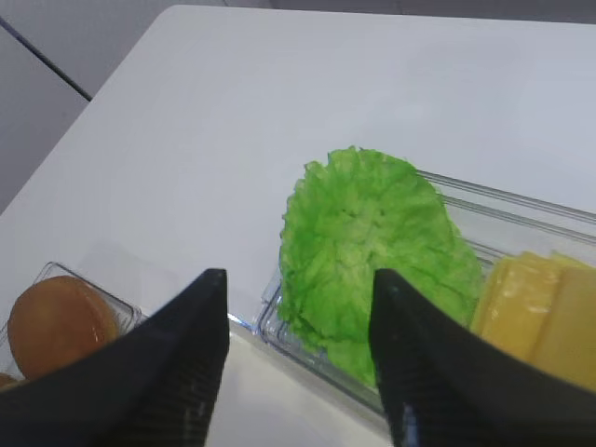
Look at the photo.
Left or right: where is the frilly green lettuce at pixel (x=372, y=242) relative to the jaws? Right
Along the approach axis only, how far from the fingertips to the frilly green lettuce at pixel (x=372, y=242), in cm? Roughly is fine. 15 cm
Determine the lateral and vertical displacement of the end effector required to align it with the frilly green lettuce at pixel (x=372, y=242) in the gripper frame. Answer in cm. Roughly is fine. Right: 5 cm, down: 6 cm
